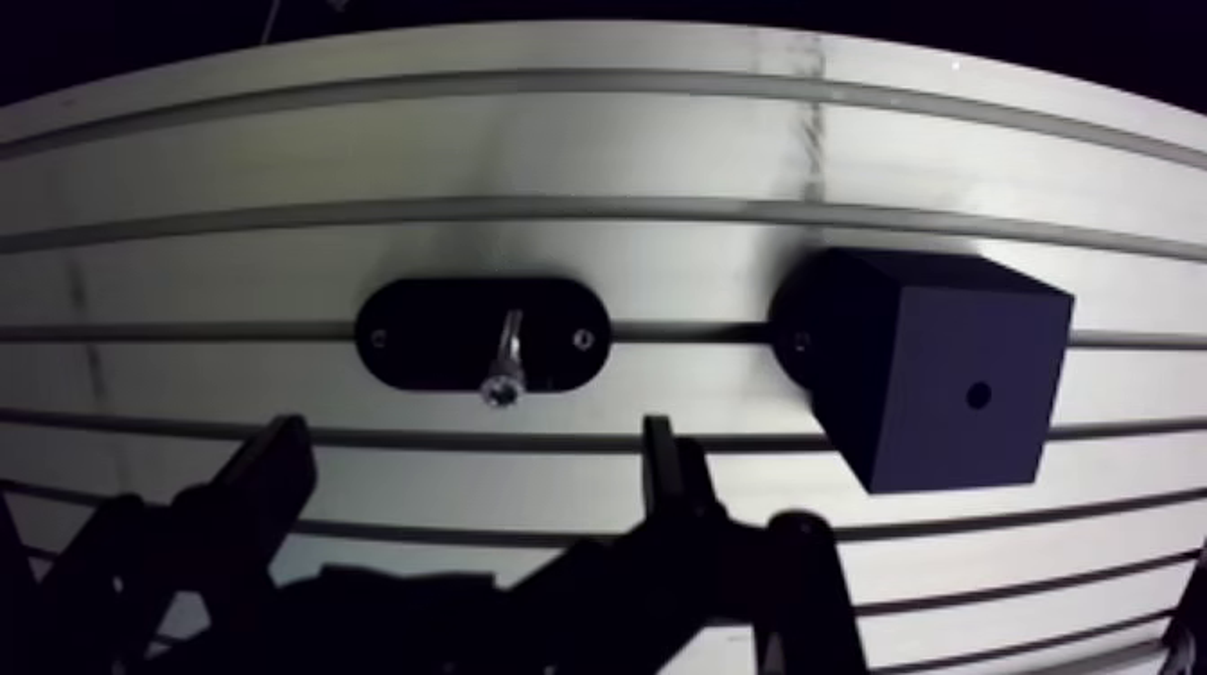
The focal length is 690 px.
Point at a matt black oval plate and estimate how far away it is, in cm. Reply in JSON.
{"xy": [430, 322], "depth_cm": 26.4}
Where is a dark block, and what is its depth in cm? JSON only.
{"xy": [920, 336], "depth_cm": 20.5}
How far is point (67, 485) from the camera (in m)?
0.309
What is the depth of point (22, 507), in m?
0.317
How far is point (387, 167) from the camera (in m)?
0.257
